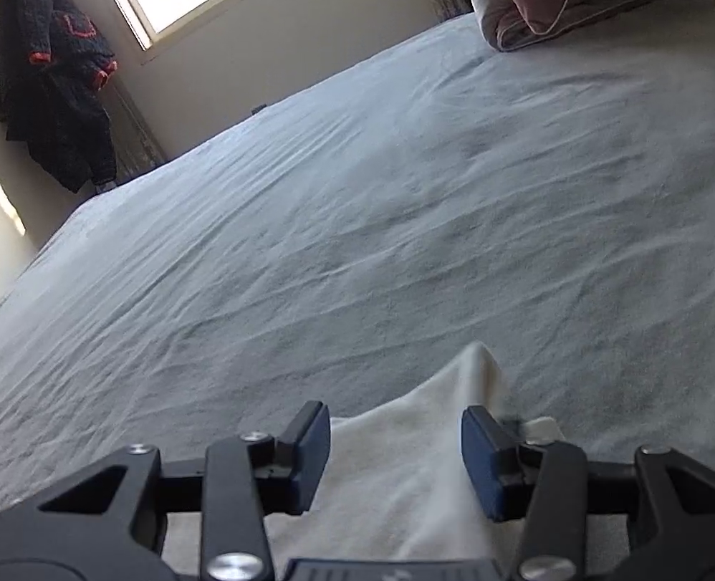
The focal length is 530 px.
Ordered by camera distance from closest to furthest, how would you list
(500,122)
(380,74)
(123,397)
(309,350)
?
(309,350)
(123,397)
(500,122)
(380,74)

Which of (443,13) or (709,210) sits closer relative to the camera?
(709,210)

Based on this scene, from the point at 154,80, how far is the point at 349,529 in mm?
2849

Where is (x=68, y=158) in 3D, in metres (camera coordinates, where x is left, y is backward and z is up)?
(1.396, -2.236, 0.624)

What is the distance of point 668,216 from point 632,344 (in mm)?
112

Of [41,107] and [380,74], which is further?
[41,107]

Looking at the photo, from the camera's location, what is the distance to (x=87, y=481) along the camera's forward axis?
7.7 centimetres

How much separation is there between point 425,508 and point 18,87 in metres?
2.76

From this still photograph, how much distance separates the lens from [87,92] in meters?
2.24

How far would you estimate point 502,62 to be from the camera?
0.75 meters

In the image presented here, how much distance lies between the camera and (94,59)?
223.5cm

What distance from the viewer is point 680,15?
56.7 centimetres

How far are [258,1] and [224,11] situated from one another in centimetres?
18.1

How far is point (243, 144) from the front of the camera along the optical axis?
1.21m

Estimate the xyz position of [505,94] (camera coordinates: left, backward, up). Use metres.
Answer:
(-0.179, -0.606, 0.242)

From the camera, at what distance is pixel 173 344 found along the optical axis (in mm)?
494

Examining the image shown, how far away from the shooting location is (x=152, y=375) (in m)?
0.46

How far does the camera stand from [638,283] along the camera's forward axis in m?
0.27

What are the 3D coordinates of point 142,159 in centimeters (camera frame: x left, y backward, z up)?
(117.9, -267.8, 70.6)

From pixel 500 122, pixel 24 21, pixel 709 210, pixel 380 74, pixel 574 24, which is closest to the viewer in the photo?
pixel 709 210

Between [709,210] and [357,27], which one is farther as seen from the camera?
[357,27]

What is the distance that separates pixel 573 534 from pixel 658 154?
14.65 inches

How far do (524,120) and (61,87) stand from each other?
241.9cm
